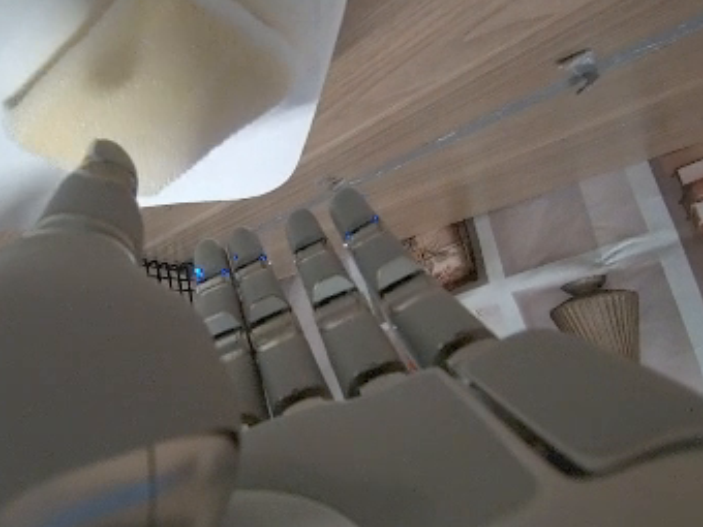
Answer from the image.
closer one (the spot at pixel [276, 122], the spot at pixel [497, 395])	The spot at pixel [497, 395].
depth reading for the spot at pixel [697, 127]	45.5 cm.
how much farther the spot at pixel [501, 87] is than the spot at pixel [56, 29]	15.1 cm.
which nearer the spot at pixel [472, 164] vs the spot at pixel [329, 486]	The spot at pixel [329, 486].
the spot at pixel [497, 395] distance from the spot at pixel [56, 29]	16.7 cm.
